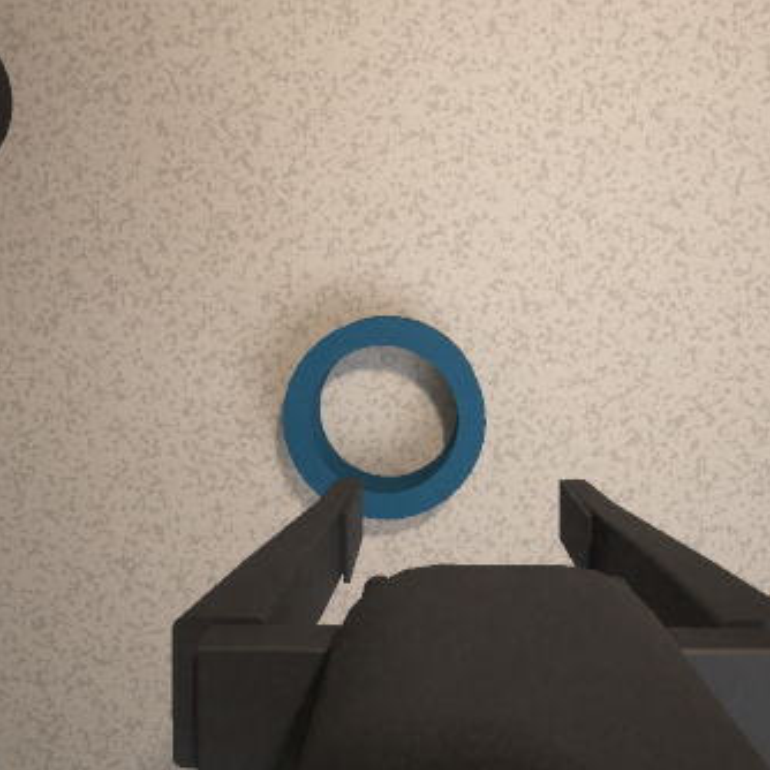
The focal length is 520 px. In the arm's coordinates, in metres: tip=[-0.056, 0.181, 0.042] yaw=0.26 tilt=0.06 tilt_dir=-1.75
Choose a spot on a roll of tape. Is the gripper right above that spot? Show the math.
Roll of tape: pixel (381, 487)
Where the gripper would land: (450, 407)
Gap right in the image: about -0.036 m
Gap up in the image: about -0.039 m
Image right, in the arm's axes = (cos(yaw), sin(yaw)) = (cos(0.26), sin(0.26)) = (0.966, 0.257)
Image up, in the arm's axes = (-sin(yaw), cos(yaw)) = (-0.257, 0.966)
Move = gap right * image right + gap up * image up = -0.036 * (0.966, 0.257) + (-0.039) * (-0.257, 0.966) = (-0.025, -0.047) m
Goal = tip + move = (-0.056, 0.181) + (-0.025, -0.047) = (-0.081, 0.134) m
Length of the move = sqrt((-0.025)^2 + (-0.047)^2) = 0.053 m
Lined up (within 0.02 m)? 0.053 >= 0.02, so no
